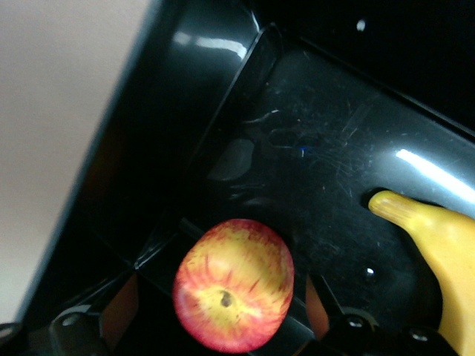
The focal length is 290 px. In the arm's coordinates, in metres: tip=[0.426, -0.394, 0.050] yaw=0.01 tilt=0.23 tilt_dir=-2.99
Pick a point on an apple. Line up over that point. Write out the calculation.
Apple: at (233, 285)
Going straight down, the gripper lands at: (221, 289)
Error right in the image ≈ 0.011 m
Error up in the image ≈ 0.010 m
Image right, in the arm's axes = (cos(yaw), sin(yaw)) = (cos(0.01), sin(0.01)) = (1.000, 0.010)
Image up, in the arm's axes = (-sin(yaw), cos(yaw)) = (-0.010, 1.000)
Move = error right × image right + error up × image up = 0.011 × (1.000, 0.010) + 0.010 × (-0.010, 1.000) = (0.011, 0.010) m
New position = tip + move = (0.426, -0.394) + (0.011, 0.010) = (0.437, -0.384) m
Distance to move = √(0.011² + 0.010²) = 0.015 m
Already lined up (within 0.02 m)? 0.015 < 0.02, so yes
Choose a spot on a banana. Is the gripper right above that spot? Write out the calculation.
Banana: at (442, 233)
Going straight down, the gripper lands at: (221, 289)
Error right in the image ≈ 0.121 m
Error up in the image ≈ 0.031 m
Image right, in the arm's axes = (cos(yaw), sin(yaw)) = (cos(0.01), sin(0.01)) = (1.000, 0.010)
Image up, in the arm's axes = (-sin(yaw), cos(yaw)) = (-0.010, 1.000)
Move = error right × image right + error up × image up = 0.121 × (1.000, 0.010) + 0.031 × (-0.010, 1.000) = (0.121, 0.032) m
New position = tip + move = (0.426, -0.394) + (0.121, 0.032) = (0.547, -0.362) m
Distance to move = √(0.121² + 0.032²) = 0.125 m
Lined up (within 0.02 m)? 0.125 ≥ 0.02, so no
